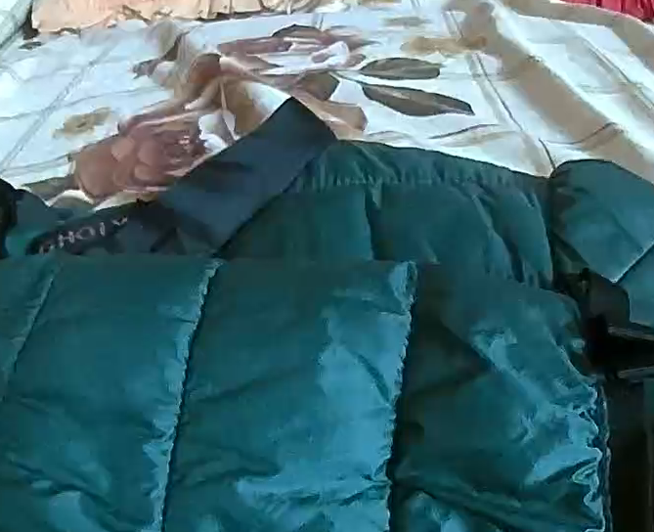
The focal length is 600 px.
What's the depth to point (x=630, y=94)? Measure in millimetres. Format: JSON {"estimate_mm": 340}
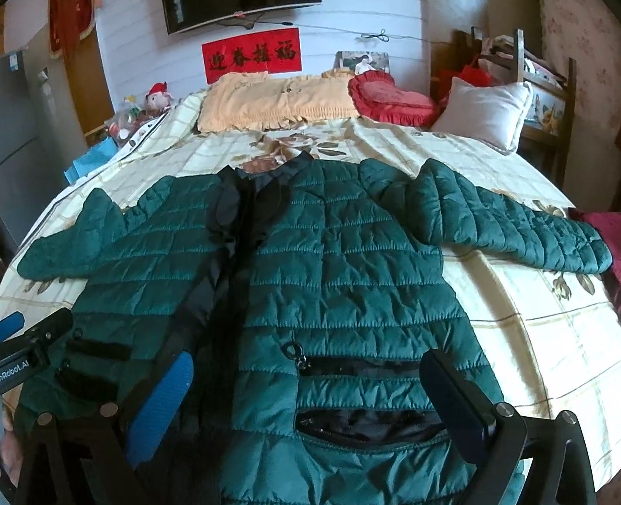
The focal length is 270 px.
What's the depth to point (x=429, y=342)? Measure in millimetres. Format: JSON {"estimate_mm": 190}
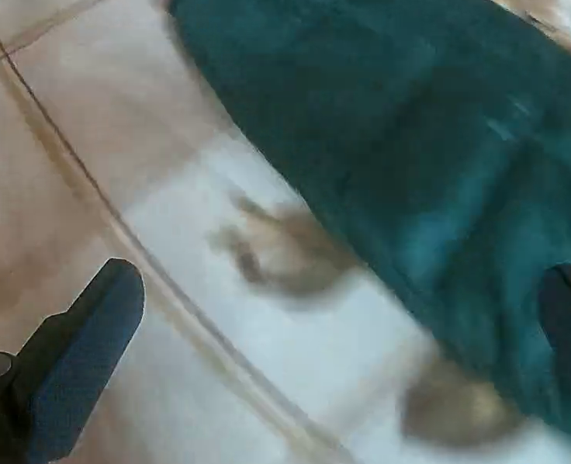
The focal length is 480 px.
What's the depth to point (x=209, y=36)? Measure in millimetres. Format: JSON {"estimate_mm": 176}
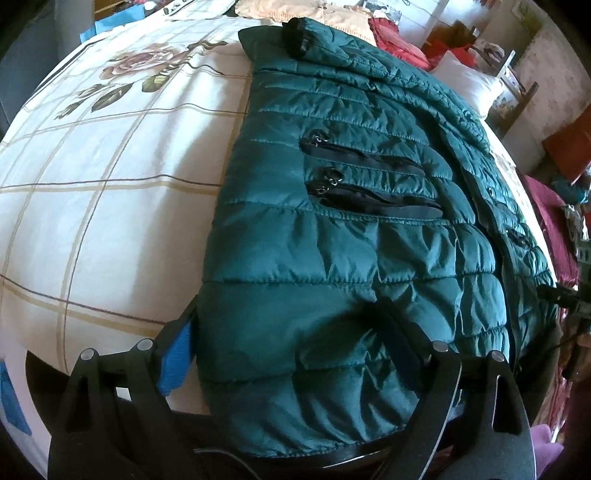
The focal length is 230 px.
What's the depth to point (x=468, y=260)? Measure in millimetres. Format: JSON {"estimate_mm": 123}
